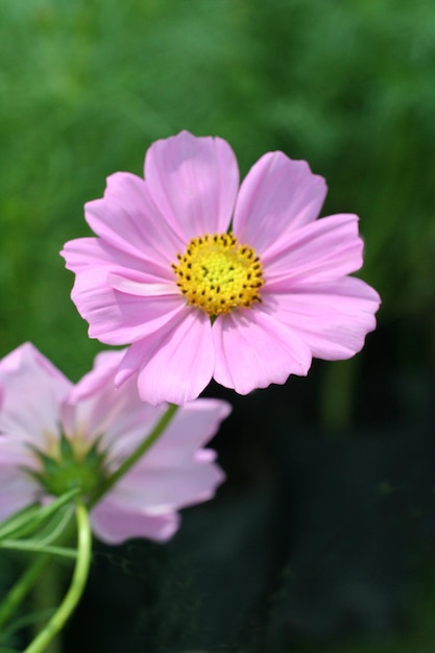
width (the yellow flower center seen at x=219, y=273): 1.8 centimetres.
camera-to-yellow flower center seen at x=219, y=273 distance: 32.3 centimetres.
